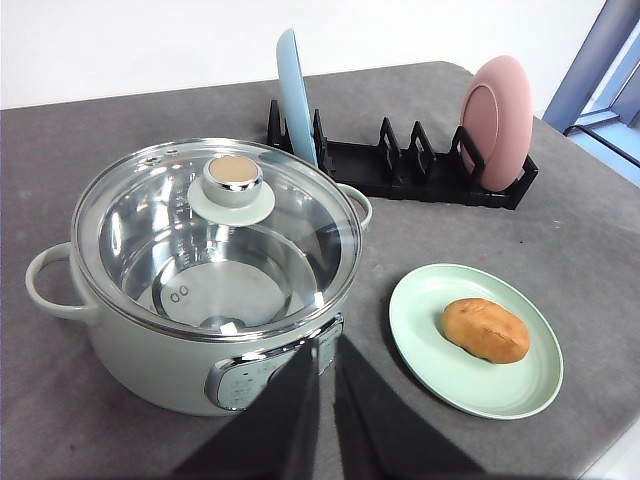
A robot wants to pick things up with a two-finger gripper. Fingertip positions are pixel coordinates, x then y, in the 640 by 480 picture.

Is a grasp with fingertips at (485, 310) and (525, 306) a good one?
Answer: No

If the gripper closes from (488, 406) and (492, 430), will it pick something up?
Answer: Yes

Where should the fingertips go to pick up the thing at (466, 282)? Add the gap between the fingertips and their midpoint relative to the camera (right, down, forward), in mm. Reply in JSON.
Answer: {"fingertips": [[504, 385], [536, 443]], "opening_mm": 63, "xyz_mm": [196, 183, 479]}

